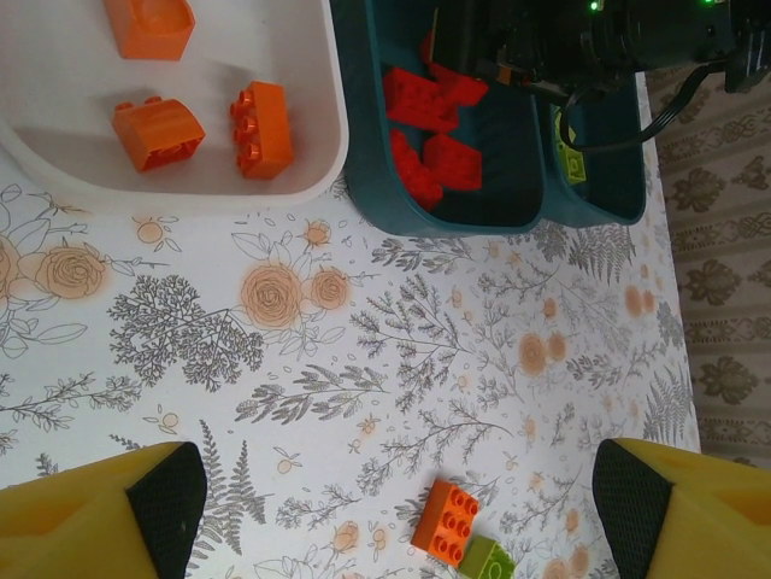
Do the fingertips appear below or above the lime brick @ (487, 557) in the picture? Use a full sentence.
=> In the picture, the fingertips are above the lime brick @ (487, 557).
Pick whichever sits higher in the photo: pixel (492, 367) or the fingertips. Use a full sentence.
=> In the photo, pixel (492, 367) appears higher than the fingertips.
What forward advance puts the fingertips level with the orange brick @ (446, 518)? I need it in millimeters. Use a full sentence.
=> Along where the gripper points, the separation between its tips and the orange brick @ (446, 518) is 154 mm.
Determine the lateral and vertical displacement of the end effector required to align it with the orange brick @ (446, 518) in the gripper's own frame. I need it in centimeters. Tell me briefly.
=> Move 3.7 cm to the right and 21.3 cm down.
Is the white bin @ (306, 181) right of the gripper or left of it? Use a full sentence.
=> From the hand's current position, the white bin @ (306, 181) is to the left.
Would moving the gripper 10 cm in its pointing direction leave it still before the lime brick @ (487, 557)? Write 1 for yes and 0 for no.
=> 1
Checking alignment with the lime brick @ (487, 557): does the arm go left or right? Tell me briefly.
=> Measured against the claw, the lime brick @ (487, 557) lies right.
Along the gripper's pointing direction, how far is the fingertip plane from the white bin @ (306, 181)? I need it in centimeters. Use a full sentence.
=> The approach-axis offset between the TCP and the white bin @ (306, 181) is 18.9 cm.
